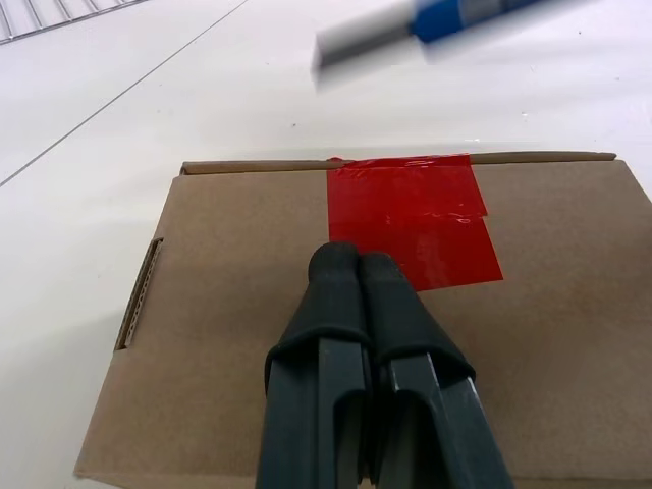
The real-world width of the red tape seen at x=415, y=209 is close to 45 millimetres.
The real-world distance between the red tape seen at x=415, y=209 and the box seen at x=555, y=335 is approximately 51 millimetres.
Of the pair the red tape seen at x=415, y=209 and the box seen at x=555, y=335, the one farther out is the red tape.
